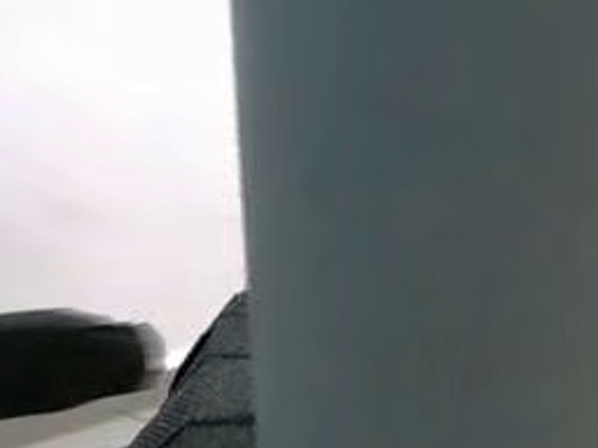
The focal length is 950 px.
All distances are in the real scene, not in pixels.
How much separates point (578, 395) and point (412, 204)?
0.044ft

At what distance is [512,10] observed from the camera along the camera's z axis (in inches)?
1.75

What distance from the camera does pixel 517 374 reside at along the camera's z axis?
1.96 inches

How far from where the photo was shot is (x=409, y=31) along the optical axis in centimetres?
4.7

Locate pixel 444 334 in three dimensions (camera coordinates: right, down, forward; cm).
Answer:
(0.8, 0.6, 5.1)

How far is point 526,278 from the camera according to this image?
0.158 ft

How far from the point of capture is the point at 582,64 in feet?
0.145

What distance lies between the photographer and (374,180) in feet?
0.166

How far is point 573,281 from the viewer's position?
0.048 m

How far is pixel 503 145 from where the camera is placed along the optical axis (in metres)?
0.047

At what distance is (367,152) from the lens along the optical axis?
0.165 feet

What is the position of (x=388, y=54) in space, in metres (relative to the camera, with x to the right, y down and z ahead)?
(0.005, -0.009, 0.048)

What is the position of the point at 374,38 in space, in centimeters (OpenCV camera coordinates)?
(0.4, -1.0, 4.8)
